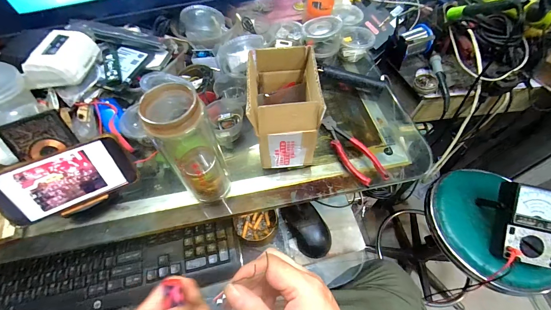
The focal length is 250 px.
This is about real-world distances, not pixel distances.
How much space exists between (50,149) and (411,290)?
27.32 inches

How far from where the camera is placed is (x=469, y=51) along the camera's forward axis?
54.5cm

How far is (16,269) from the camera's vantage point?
0.42 m

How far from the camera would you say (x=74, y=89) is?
0.41 m

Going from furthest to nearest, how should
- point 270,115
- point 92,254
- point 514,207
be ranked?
point 514,207
point 92,254
point 270,115

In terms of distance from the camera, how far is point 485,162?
35.41 inches

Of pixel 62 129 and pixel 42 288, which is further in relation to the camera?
pixel 42 288

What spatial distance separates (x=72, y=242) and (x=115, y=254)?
0.09m

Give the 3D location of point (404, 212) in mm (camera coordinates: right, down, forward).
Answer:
(526, 234, 1033)

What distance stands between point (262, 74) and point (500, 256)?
0.63 m

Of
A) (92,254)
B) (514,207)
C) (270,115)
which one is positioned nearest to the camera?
(270,115)

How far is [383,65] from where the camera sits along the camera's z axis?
0.64 metres

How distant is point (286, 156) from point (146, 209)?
0.721 ft

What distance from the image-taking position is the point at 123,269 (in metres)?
0.43

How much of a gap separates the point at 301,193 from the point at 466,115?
0.47m

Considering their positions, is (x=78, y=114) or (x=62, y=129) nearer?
(x=62, y=129)

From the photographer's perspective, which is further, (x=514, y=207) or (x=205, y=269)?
(x=514, y=207)

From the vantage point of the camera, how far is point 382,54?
0.62 metres

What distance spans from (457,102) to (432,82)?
7.0cm

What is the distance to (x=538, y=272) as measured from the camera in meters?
0.55

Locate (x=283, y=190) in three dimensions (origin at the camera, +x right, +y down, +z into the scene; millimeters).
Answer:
(13, 54, 388)

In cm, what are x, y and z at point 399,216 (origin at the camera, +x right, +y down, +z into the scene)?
(52.5, 26.1, 107.5)

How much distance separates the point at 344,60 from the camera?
21.40 inches
